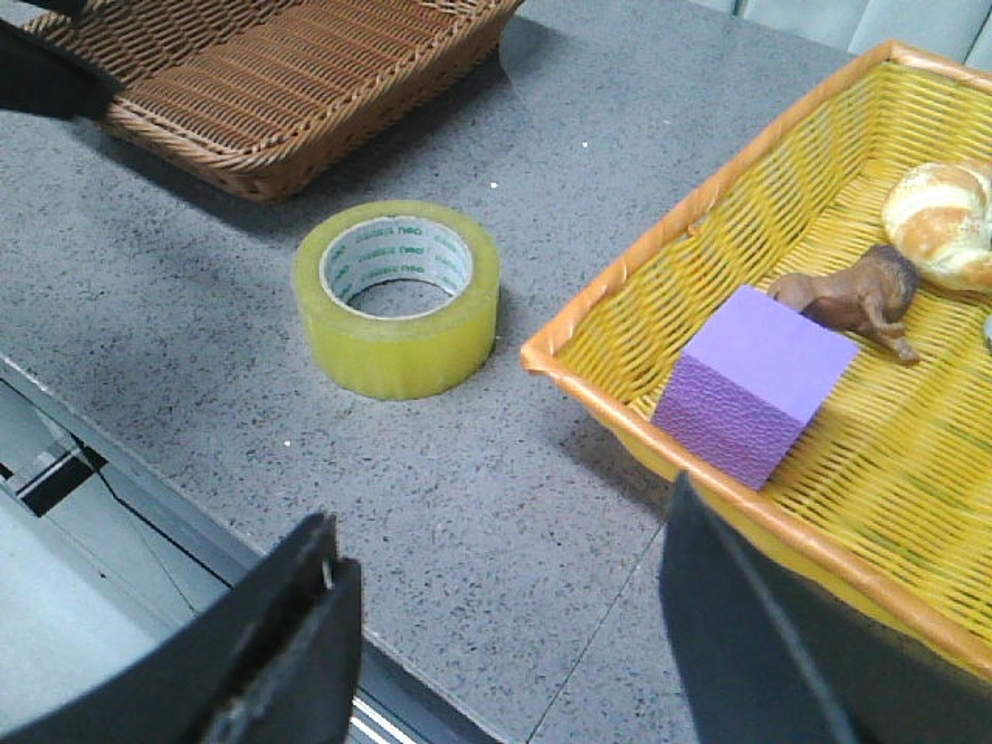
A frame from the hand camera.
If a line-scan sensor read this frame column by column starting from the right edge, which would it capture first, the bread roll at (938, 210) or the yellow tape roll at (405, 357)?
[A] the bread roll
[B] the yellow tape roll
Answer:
A
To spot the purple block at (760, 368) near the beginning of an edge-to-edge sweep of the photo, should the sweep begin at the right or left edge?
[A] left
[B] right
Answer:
B
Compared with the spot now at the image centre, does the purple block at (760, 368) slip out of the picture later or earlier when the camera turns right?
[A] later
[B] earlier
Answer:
A
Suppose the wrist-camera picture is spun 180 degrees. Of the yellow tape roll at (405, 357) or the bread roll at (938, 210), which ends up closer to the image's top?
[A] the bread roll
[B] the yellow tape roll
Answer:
B
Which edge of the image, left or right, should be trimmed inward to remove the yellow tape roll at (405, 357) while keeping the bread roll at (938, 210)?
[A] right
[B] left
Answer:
B
